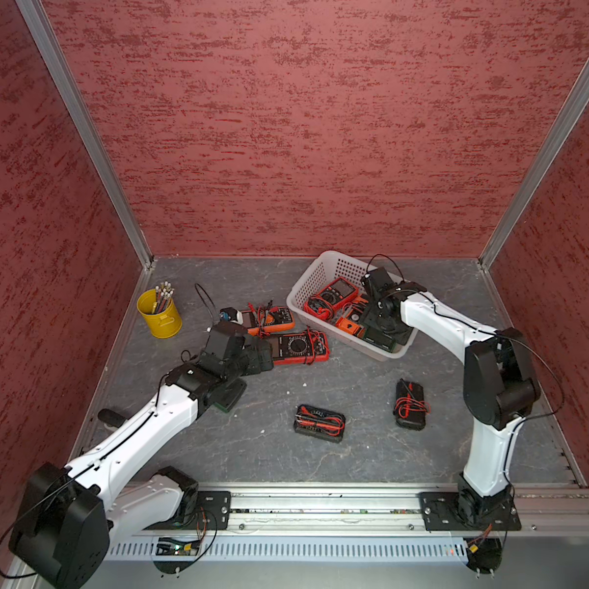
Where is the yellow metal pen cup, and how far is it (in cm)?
(166, 324), 97.2 cm
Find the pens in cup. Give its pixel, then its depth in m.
(164, 290), 0.912 m
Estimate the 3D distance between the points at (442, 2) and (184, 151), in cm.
67.9
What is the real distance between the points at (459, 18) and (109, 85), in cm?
79.0
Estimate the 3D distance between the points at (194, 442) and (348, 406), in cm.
38.7
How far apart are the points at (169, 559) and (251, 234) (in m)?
0.879
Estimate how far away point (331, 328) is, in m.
0.930
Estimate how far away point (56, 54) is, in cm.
76.8
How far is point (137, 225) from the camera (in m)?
1.154
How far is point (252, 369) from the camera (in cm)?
74.5
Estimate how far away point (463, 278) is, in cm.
119.2
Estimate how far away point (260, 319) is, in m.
1.000
